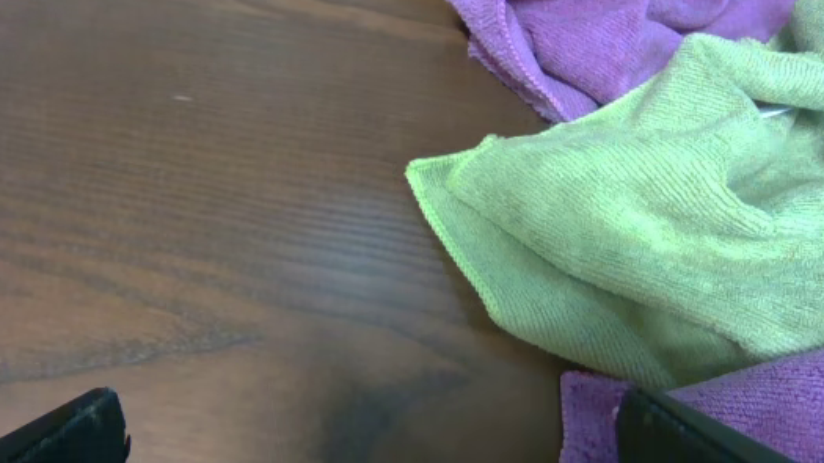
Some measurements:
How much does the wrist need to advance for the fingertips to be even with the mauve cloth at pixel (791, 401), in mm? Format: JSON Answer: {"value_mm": 46}
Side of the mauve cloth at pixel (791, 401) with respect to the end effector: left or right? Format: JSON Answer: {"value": "right"}
